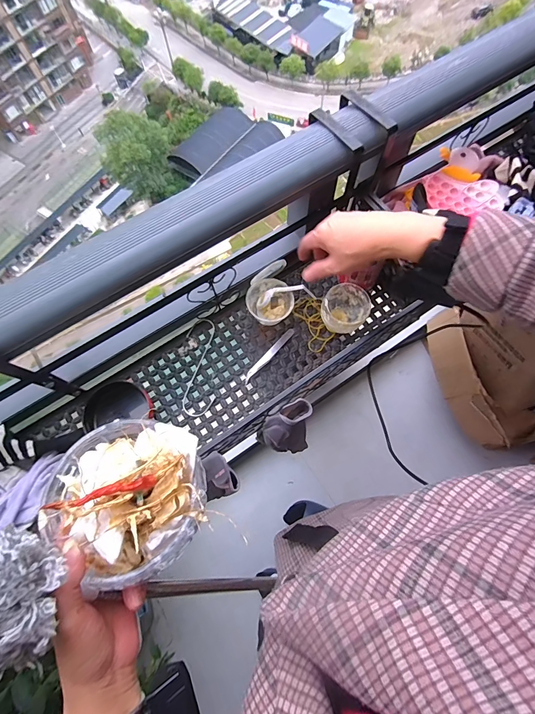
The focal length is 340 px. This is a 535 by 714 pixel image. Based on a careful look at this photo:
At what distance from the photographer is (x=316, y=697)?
20.2 centimetres

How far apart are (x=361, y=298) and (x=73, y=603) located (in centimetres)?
46.8

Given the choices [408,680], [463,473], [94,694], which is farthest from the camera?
[463,473]

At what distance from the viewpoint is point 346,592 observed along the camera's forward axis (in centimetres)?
21.6

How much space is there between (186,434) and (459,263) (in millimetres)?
298

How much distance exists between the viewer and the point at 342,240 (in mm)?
385

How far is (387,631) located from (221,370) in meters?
0.40

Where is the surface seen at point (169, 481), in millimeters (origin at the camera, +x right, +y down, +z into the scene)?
(-88, 111, 303)

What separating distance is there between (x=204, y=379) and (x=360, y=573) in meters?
0.36

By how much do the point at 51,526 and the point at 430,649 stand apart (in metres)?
0.31

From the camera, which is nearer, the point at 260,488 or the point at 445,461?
the point at 260,488

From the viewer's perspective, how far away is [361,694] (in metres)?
0.17

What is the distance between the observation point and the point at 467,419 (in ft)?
4.00

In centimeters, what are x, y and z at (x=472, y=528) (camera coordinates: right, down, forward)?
(11.7, 9.8, 19.4)

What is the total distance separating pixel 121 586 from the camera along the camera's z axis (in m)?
0.29

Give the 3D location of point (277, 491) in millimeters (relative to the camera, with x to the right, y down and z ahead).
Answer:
(39, 531, 1345)

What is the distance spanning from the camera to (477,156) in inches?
22.67

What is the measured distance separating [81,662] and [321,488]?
1166 millimetres

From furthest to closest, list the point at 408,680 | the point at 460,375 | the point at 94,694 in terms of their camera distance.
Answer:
the point at 460,375 > the point at 94,694 > the point at 408,680

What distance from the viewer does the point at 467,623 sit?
0.534ft

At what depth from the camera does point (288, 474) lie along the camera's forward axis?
135.5cm

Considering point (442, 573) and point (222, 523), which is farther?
point (222, 523)

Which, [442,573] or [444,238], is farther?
[444,238]
